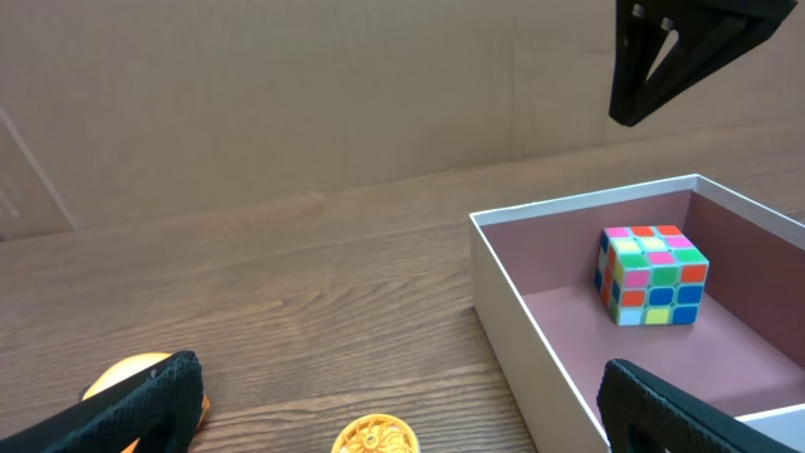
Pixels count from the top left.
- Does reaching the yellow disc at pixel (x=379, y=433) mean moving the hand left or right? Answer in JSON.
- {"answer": "left"}
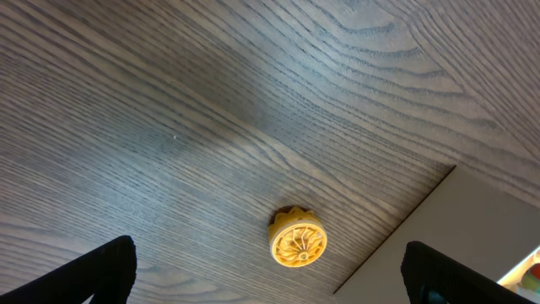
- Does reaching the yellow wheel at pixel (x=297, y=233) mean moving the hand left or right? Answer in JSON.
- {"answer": "right"}
